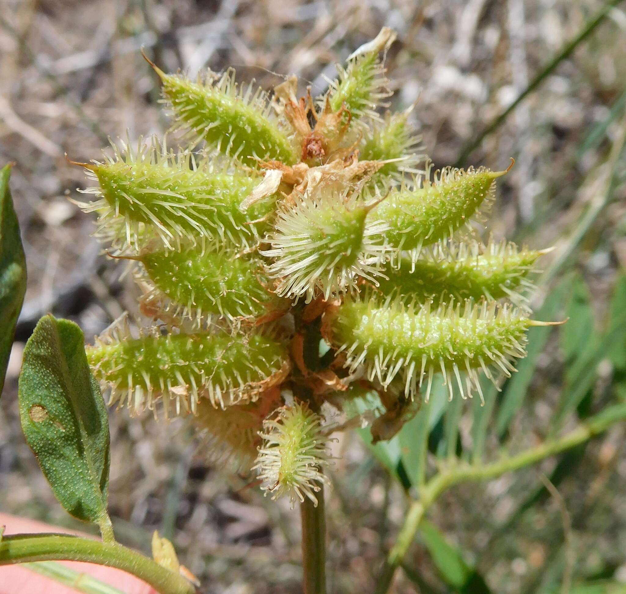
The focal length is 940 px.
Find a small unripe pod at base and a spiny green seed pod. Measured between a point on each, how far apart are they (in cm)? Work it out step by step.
Small unripe pod at base: pixel (293, 454), depth ≈ 6.5 cm
Spiny green seed pod: pixel (427, 339), depth ≈ 6.6 cm
Gap across the image ≈ 1.2 cm
Depth gap = 6.6 - 6.5 = 0.1 cm
Straight-line distance = √(gap across the image² + depth gap²) = √(1.2² + 0.1²) = 1.2 cm
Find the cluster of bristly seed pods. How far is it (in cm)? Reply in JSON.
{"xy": [302, 268], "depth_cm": 6.4}
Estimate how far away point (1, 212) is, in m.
0.067
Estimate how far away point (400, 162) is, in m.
0.075
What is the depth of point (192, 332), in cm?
7.0
